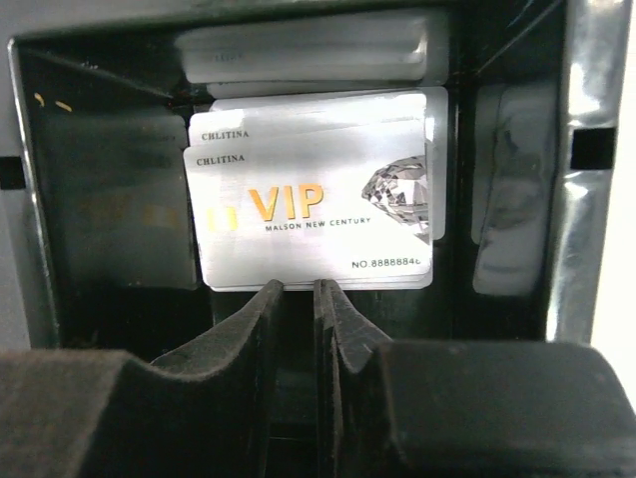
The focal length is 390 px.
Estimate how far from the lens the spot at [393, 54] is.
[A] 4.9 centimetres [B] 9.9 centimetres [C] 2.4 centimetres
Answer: [B]
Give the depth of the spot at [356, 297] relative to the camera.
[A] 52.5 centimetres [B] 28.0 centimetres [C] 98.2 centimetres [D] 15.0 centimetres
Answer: [D]
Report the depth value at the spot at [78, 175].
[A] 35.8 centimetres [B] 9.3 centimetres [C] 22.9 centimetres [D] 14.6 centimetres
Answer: [B]
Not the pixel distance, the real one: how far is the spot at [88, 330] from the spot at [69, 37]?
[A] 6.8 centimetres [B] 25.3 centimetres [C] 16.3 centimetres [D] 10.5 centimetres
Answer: [A]
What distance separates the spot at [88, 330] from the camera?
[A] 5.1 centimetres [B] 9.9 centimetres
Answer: [B]
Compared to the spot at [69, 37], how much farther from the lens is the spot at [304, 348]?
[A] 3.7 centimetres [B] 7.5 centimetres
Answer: [B]
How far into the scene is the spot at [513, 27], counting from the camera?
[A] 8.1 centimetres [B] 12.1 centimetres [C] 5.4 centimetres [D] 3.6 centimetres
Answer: [A]
